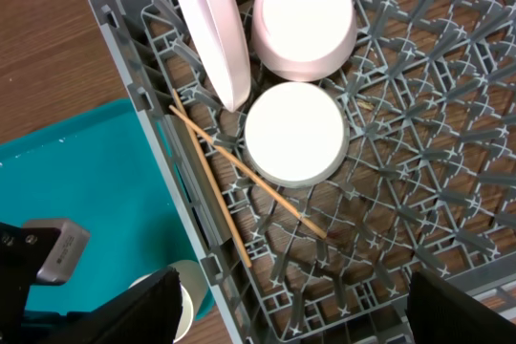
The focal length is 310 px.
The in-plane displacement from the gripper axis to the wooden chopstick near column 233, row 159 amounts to 71 mm left and 67 mm down.
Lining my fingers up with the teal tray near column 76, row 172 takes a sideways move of 295 mm left.
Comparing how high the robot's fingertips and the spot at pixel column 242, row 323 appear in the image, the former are higher.
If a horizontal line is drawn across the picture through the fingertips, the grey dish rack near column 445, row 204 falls above it.
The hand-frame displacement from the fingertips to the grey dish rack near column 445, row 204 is 182 mm right, 121 mm down and 251 mm forward.
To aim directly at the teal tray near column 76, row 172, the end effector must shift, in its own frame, down.
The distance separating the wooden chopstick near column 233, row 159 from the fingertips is 280 mm.
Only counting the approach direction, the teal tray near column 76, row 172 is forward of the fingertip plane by 304 mm.
